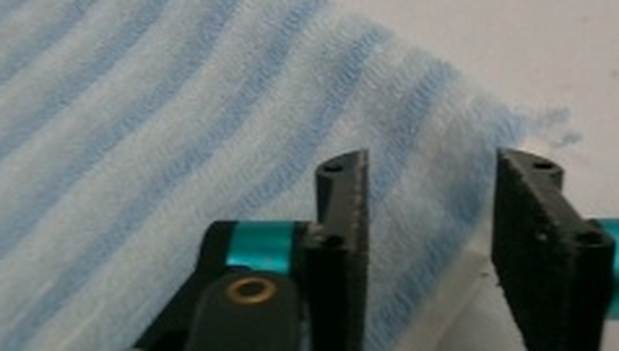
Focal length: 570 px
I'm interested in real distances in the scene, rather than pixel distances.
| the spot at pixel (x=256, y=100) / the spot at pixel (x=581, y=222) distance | 9 centimetres |
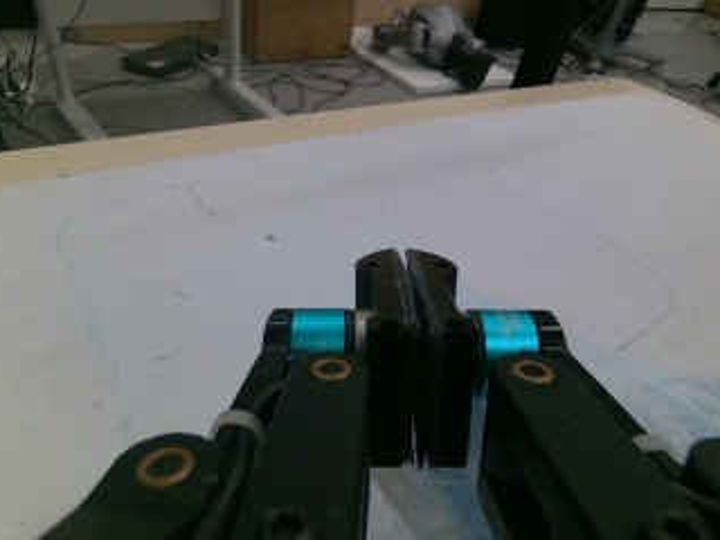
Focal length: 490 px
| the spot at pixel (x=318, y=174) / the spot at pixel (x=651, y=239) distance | 22 centimetres |
